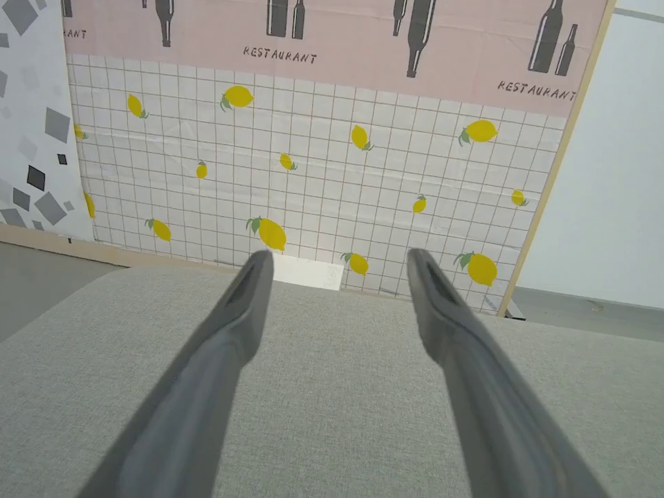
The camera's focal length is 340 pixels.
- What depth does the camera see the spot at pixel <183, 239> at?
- Somewhere near 103.1cm.
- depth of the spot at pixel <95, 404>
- Around 26.0cm.
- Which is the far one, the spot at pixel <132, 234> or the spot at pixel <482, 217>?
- I think the spot at pixel <132, 234>.
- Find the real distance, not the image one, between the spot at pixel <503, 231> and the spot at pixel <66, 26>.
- Looks like 124.8cm.
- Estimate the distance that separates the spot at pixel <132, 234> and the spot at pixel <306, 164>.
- Close to 61.6cm.
